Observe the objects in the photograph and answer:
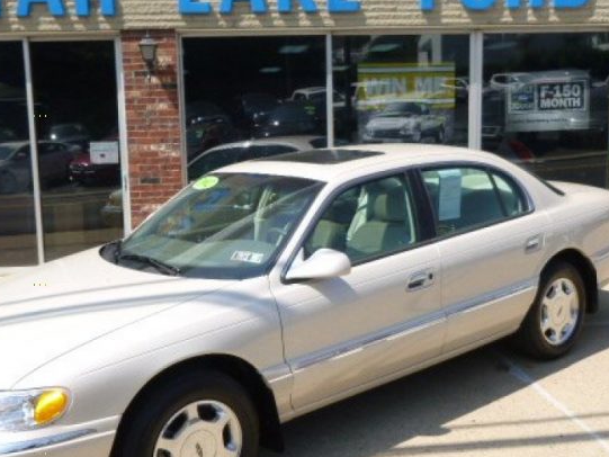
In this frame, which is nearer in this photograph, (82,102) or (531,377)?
(531,377)

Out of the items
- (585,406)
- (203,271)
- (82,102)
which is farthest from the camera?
(82,102)

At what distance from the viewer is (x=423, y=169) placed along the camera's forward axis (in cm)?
481

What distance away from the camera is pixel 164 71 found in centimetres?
785

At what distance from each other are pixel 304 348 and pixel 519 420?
150 cm

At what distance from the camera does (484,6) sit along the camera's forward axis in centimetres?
827

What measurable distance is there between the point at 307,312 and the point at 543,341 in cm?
214

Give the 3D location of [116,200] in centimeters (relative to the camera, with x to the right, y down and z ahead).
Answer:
(-200, -29, 823)

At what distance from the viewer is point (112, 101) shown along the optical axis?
26.3 ft

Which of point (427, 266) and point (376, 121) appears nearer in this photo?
point (427, 266)

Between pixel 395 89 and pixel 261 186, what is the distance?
14.3ft

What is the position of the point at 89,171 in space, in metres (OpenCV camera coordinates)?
(-2.25, -0.60, 8.10)

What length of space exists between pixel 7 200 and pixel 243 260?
16.1ft

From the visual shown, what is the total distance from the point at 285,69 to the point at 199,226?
410 cm

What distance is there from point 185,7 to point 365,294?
470 cm

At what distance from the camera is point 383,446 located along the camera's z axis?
4.28m

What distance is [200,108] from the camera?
812 cm

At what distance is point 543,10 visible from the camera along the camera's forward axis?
8415 millimetres

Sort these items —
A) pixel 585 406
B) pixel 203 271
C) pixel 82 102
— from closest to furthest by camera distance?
pixel 203 271, pixel 585 406, pixel 82 102

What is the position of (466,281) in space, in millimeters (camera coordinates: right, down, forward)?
(948, 313, 4661)

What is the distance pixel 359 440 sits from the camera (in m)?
4.34

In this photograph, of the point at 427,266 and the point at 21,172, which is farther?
the point at 21,172

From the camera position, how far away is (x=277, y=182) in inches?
179
